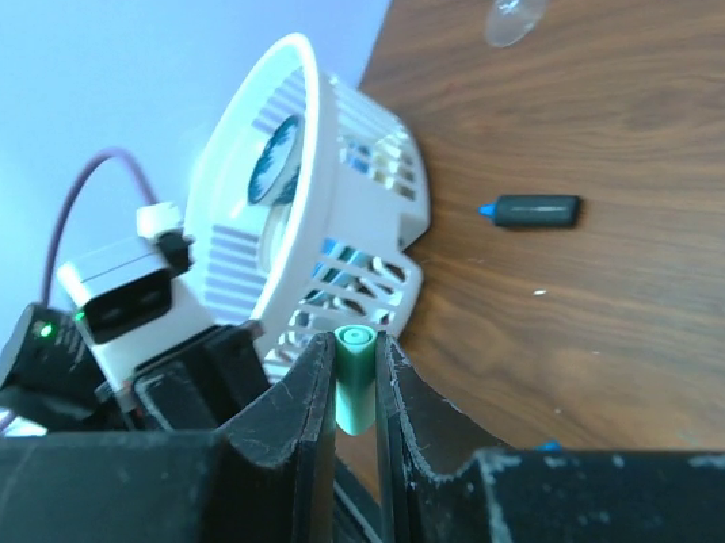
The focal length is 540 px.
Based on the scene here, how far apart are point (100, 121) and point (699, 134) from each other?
65.8cm

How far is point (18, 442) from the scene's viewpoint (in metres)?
0.03

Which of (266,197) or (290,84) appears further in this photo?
(290,84)

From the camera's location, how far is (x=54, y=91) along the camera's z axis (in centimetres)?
65.1

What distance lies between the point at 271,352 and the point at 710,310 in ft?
1.09

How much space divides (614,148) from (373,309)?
0.24 metres

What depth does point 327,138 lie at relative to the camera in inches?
17.52

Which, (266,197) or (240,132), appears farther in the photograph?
(240,132)

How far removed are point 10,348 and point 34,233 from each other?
456 mm

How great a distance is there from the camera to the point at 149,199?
281 mm

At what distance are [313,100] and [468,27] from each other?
237 mm

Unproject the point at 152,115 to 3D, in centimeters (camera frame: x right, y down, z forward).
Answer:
(-27.9, -20.7, 70.7)

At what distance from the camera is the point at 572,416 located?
0.34 metres

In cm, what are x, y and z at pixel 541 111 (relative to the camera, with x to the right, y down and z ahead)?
(15.1, -13.5, 45.0)

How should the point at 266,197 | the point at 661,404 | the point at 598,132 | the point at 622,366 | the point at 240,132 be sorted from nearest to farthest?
the point at 661,404 → the point at 622,366 → the point at 598,132 → the point at 266,197 → the point at 240,132

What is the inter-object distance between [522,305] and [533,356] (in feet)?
0.14

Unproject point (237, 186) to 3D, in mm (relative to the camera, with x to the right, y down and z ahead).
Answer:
(-175, -120, 752)

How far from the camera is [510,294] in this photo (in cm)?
42.0

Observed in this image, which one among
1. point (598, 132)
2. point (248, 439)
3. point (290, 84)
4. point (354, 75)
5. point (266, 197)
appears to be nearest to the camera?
point (248, 439)

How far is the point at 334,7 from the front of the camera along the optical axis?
78.0 centimetres

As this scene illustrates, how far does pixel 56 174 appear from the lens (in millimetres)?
672

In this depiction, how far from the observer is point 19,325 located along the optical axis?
296 mm
